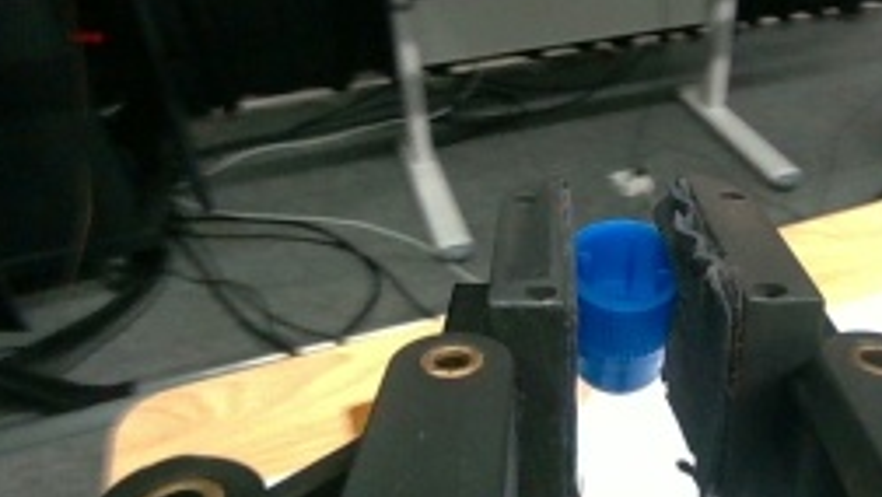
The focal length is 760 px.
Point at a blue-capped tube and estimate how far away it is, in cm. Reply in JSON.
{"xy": [621, 306], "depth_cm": 9.1}
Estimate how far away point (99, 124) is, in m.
1.245
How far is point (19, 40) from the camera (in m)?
1.102
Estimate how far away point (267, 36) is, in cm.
194.1
